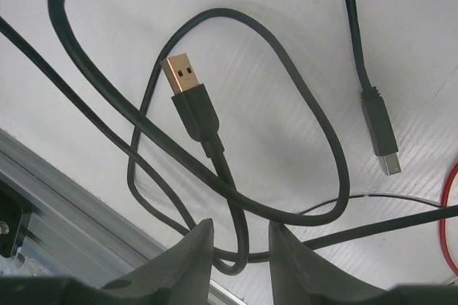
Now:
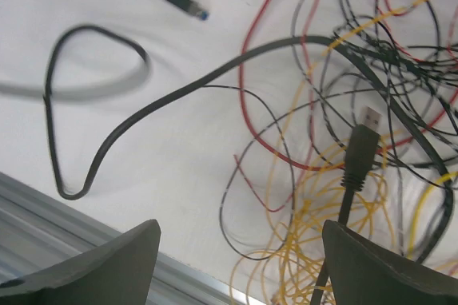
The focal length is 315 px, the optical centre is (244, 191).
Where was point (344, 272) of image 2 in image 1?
on the gripper
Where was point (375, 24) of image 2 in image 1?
out of view
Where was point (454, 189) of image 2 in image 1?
out of view
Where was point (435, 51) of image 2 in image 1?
out of view
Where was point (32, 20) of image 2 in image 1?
out of view
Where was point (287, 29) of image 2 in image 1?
out of view
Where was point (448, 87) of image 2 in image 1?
out of view
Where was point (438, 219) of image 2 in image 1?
out of view
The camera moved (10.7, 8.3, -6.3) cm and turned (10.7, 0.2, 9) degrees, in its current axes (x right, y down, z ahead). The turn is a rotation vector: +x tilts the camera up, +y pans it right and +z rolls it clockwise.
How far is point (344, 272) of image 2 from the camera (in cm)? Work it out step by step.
In image 1: it moves with the camera, so can't triangulate
Depth ≈ 12.0 cm
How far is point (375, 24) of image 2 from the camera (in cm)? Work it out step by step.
In image 1: out of view, so can't triangulate
Depth ≈ 23.9 cm
